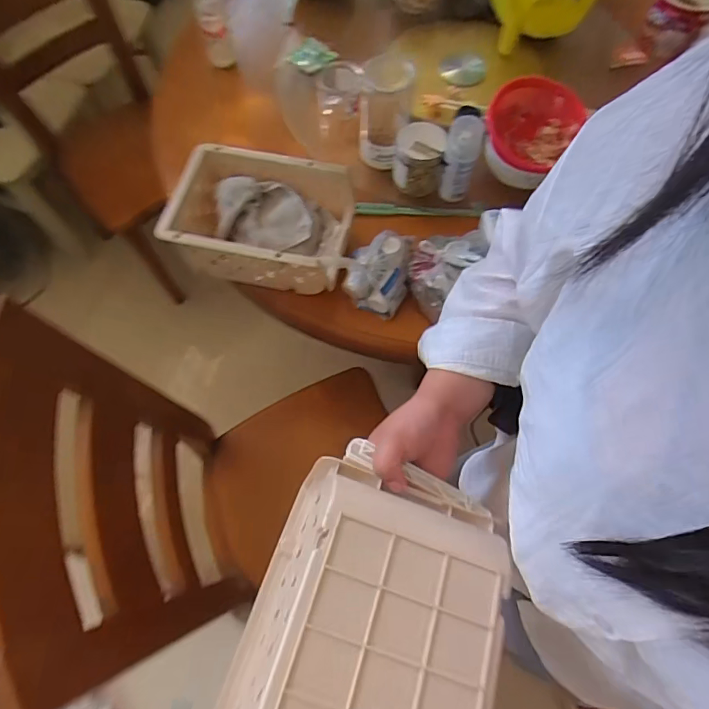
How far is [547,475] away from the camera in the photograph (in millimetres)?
305

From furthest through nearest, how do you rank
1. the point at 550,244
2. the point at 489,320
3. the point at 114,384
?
the point at 114,384
the point at 489,320
the point at 550,244

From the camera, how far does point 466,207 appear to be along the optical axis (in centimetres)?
87.7

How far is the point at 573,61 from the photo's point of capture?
1.055 m

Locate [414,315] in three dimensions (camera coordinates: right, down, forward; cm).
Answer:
(9.9, -6.2, 78.5)

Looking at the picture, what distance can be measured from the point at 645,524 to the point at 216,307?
2.242 m

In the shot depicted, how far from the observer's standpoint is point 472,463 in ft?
1.823

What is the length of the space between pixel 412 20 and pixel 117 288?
1.542 m

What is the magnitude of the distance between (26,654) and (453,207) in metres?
0.858

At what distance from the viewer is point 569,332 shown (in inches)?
11.41

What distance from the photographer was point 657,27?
0.931 meters

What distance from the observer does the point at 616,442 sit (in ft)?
0.855

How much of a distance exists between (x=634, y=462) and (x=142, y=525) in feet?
2.406

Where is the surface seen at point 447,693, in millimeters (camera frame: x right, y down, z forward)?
(64, 231, 313)

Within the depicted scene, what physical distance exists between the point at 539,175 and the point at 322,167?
349mm

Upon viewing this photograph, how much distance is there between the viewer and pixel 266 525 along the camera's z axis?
0.964 meters

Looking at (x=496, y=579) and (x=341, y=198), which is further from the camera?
(x=341, y=198)

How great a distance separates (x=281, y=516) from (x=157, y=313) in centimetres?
155.6

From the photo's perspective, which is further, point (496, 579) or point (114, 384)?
point (114, 384)

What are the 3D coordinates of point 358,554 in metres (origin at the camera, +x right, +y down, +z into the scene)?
(0.003, 0.149, 0.345)

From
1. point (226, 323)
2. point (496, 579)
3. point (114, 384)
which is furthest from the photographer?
point (226, 323)

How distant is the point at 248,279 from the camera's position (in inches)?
32.44
